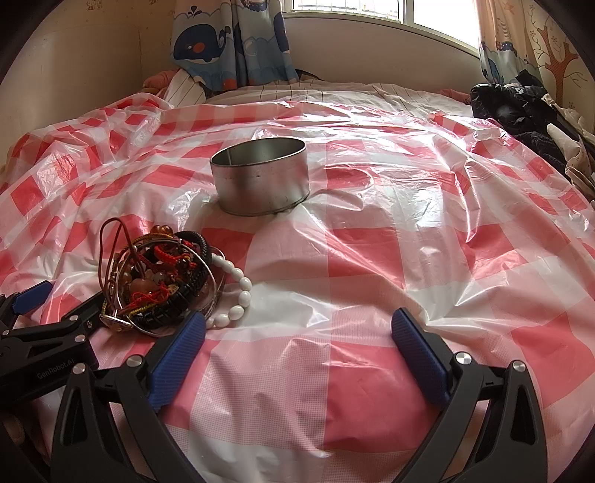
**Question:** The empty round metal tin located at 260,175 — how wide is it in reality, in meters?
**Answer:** About 0.089 meters

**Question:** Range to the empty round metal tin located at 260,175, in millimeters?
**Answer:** About 182 millimeters

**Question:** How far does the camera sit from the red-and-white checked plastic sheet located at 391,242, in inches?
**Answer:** About 6.4 inches

